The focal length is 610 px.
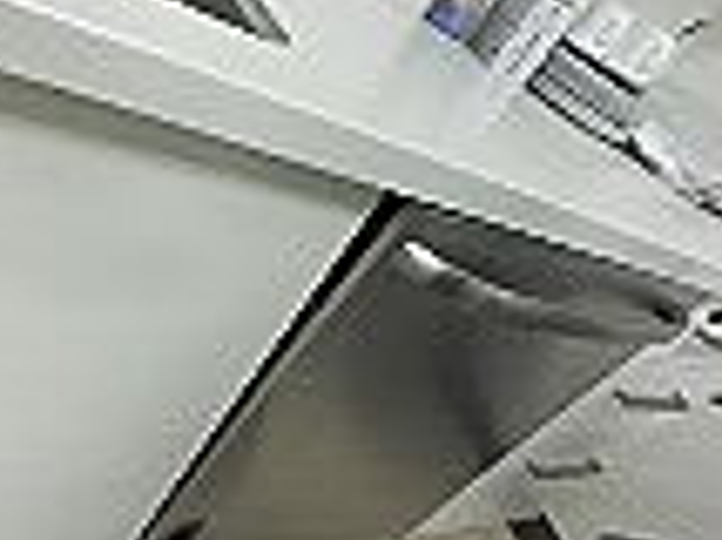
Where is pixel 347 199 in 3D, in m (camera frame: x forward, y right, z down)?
(0.506, -0.012, -0.058)

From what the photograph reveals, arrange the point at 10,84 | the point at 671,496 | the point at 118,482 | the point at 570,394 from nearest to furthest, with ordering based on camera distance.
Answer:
the point at 10,84
the point at 118,482
the point at 570,394
the point at 671,496

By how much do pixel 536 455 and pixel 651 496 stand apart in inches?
14.21

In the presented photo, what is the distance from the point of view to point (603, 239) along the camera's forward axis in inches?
25.72

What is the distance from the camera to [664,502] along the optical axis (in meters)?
1.35

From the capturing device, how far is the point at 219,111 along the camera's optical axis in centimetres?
36.1

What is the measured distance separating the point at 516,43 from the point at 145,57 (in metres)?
0.87

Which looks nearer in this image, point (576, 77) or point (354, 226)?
point (354, 226)

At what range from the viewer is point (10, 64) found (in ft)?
0.95

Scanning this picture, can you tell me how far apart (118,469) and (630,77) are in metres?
1.04

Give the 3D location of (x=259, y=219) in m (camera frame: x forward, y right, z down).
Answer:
(0.481, -0.081, -0.040)

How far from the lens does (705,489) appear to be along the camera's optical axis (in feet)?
4.26

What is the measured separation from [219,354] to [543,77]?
81.0 centimetres

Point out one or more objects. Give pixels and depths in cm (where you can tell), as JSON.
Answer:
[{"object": "stainless-steel dishwasher", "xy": [408, 415]}, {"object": "worktop", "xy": [232, 111], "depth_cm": 36.5}]

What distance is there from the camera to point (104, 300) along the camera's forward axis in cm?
47.7

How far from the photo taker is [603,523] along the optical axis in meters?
1.42

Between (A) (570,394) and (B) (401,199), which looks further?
(A) (570,394)

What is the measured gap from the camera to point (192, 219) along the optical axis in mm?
453
